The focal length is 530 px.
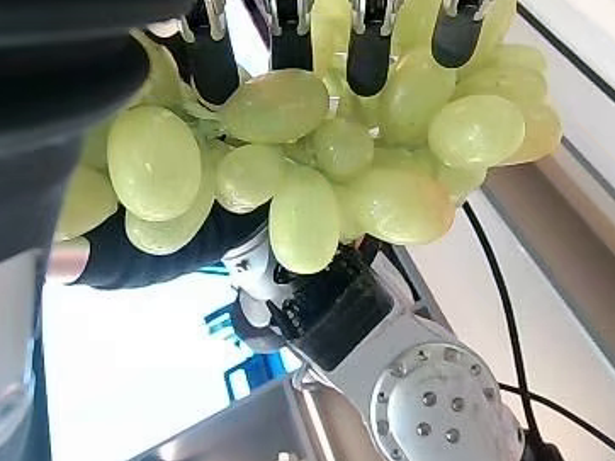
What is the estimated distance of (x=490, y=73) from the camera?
176 mm

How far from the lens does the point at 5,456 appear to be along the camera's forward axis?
0.312 ft

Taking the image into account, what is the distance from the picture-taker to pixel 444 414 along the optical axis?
0.787 feet

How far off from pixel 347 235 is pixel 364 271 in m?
0.042

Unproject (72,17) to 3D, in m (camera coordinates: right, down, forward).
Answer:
(-0.022, -0.020, 0.052)

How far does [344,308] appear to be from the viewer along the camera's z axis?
0.230 m

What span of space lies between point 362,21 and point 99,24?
0.329ft

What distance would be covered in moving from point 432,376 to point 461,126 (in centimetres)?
12.4

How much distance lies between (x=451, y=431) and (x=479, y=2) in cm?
18.4

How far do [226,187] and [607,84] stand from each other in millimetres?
1642

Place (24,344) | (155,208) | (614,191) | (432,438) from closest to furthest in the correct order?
(24,344)
(155,208)
(432,438)
(614,191)

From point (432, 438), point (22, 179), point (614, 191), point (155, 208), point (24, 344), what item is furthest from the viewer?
point (614, 191)

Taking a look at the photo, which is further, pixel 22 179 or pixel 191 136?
pixel 191 136

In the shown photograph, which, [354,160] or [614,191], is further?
[614,191]

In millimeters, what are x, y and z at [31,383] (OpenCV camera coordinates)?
(-44, 24, 89)

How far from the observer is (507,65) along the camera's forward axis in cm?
17.6

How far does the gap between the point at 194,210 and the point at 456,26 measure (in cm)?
10.3

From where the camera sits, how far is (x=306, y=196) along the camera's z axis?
17.7 centimetres

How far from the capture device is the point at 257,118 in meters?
0.165

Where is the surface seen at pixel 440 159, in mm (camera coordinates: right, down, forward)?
(46, -24, 180)

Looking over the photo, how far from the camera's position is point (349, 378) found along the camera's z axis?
24.3 centimetres

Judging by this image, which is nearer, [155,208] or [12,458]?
[12,458]

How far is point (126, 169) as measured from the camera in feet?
0.516
